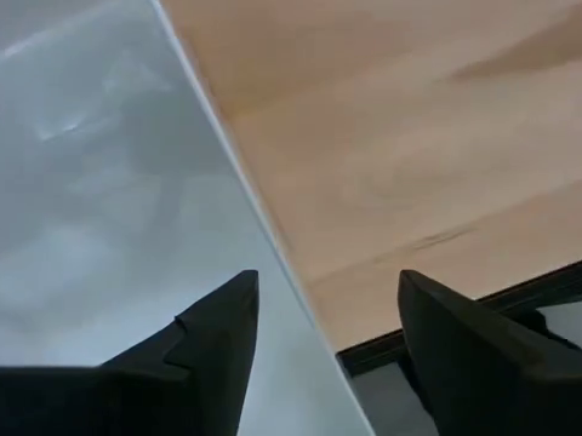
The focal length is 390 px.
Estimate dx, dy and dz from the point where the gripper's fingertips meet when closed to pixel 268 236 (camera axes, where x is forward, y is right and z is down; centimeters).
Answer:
(8.3, -2.3, -1.1)

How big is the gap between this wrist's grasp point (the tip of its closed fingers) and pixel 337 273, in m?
0.099

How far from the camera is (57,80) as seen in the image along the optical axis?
0.152 meters

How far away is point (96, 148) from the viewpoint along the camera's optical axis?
0.164m

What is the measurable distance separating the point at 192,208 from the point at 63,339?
98 millimetres

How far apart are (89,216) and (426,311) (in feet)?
0.497

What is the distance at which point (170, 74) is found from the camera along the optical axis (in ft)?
0.514

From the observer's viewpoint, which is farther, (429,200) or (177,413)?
(429,200)

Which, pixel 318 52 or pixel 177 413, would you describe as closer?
pixel 177 413

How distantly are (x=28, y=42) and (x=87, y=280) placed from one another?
4.07 inches

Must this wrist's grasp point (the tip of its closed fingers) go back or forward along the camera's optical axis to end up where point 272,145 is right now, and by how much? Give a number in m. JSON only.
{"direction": "forward", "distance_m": 0.065}

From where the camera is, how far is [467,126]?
18.4 centimetres

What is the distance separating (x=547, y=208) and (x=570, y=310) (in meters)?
0.079

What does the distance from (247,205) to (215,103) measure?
0.048 meters

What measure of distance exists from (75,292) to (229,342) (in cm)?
14.9

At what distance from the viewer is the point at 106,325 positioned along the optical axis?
0.199m

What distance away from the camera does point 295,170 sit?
0.180 m

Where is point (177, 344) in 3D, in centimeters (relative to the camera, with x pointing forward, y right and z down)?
(6.4, -1.8, 2.1)

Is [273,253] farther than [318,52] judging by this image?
Yes

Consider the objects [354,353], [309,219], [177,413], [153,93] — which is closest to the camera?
[177,413]

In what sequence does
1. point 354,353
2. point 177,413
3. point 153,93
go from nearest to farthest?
1. point 177,413
2. point 153,93
3. point 354,353

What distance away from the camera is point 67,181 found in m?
0.168

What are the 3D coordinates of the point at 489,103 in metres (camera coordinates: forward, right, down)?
(0.181, 0.092, -0.053)

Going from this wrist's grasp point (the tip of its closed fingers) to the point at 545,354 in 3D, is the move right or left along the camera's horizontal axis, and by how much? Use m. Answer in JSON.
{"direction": "right", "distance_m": 0.027}

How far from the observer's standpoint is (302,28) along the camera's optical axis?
15.7cm

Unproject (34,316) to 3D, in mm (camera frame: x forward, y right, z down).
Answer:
(191, -125, 48)

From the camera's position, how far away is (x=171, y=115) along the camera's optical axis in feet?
0.535
